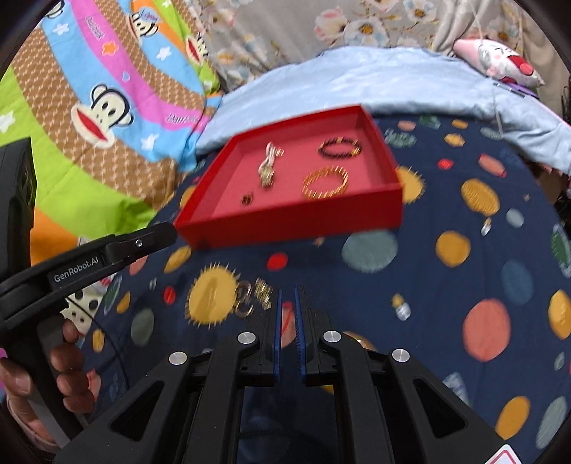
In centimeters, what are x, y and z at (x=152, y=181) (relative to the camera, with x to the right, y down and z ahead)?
(-29.5, -12.9, 41.3)

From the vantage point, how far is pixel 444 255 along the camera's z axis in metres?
0.156

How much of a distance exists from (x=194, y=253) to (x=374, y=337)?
226 millimetres

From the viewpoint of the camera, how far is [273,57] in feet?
2.835

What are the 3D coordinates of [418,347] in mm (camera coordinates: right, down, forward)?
(92, 75, 122)

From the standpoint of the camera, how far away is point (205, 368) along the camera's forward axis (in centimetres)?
6.9

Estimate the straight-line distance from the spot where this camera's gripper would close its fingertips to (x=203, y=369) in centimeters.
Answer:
7.0

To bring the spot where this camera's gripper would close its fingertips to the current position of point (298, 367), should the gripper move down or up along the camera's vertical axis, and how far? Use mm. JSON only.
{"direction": "down", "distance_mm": 57}

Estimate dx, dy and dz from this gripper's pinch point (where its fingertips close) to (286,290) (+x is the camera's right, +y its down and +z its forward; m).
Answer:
(-0.001, 0.008, 0.061)

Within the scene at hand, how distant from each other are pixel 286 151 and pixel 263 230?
20.1 centimetres

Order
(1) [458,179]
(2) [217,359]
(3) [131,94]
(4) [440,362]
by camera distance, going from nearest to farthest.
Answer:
(2) [217,359] < (4) [440,362] < (1) [458,179] < (3) [131,94]

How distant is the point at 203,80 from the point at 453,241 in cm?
107.6

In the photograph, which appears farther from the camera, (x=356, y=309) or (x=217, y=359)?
(x=356, y=309)

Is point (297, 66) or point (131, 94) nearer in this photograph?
point (131, 94)

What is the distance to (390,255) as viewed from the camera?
0.177m

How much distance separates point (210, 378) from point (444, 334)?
0.501 ft

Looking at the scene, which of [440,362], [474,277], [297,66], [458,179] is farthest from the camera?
[297,66]

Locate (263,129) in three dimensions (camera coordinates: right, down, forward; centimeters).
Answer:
(-4.3, -19.9, 36.3)

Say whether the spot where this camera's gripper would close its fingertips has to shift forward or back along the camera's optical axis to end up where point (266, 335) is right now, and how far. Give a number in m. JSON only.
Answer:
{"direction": "back", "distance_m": 0.044}

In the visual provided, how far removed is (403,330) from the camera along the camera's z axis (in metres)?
0.134

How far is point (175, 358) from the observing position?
66mm

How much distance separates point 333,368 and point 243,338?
3.7cm

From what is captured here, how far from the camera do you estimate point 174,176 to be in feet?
1.439

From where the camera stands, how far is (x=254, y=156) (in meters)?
0.384

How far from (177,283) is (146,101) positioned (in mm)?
638

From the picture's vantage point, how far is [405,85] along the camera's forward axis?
0.382m
